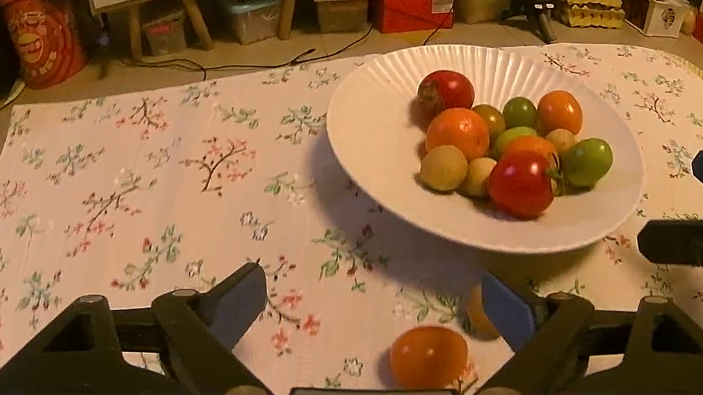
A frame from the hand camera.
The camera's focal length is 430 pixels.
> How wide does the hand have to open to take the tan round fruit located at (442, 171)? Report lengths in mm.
Something like 27 millimetres.
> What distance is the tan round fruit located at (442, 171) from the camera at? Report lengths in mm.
I'd say 240 millimetres.
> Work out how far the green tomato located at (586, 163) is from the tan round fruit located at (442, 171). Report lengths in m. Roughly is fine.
Roughly 0.09 metres in a straight line.
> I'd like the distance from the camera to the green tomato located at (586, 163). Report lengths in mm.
233 millimetres, roughly.
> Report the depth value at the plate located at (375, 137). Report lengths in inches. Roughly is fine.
The depth is 11 inches.
